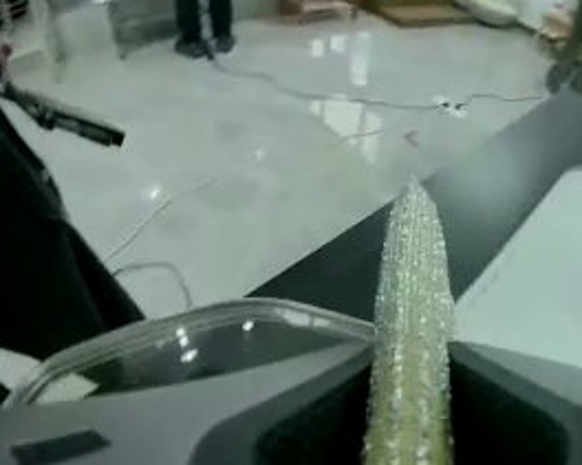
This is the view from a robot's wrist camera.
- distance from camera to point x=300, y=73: 195.2 cm
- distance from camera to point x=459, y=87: 189.7 cm
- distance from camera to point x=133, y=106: 176.0 cm
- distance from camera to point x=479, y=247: 20.9 cm
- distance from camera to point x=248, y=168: 145.8 cm
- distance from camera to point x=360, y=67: 201.3 cm
